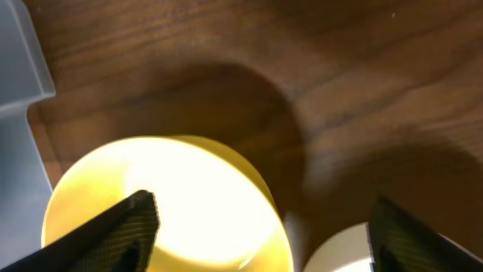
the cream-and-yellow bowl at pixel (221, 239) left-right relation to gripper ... left
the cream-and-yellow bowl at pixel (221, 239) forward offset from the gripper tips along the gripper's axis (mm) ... 63
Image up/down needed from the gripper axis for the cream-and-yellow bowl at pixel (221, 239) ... down
